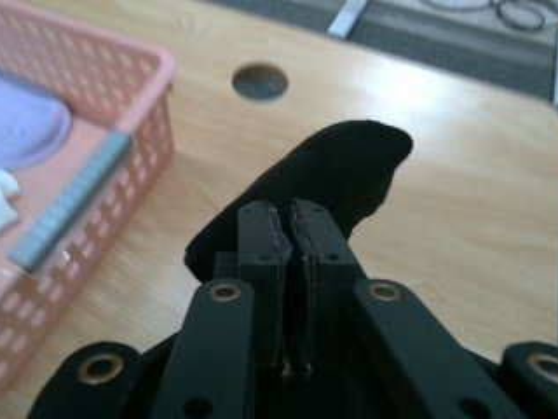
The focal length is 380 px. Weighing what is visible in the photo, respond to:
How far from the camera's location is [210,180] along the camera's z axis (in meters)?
0.276

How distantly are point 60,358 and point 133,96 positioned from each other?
174 millimetres

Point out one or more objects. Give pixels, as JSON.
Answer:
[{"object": "black sock", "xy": [332, 171]}]

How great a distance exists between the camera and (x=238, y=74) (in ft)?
1.113

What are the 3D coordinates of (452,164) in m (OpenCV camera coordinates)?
(0.132, -0.034, 0.302)

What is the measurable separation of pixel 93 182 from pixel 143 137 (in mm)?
63

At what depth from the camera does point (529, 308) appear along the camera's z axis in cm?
25.0

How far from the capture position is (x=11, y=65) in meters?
0.284

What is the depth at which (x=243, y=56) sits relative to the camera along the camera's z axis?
1.137 feet

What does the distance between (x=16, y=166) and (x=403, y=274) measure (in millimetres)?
284

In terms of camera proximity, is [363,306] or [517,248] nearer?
[363,306]

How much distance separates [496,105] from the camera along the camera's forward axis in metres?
0.339

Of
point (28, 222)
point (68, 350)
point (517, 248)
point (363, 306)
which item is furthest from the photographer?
point (517, 248)

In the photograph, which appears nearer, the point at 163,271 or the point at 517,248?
the point at 163,271

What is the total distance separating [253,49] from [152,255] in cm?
21.9

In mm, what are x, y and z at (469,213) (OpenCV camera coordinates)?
(135, 3, 281)

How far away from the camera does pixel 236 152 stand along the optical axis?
29.1 cm

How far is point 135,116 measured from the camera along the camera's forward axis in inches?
7.66
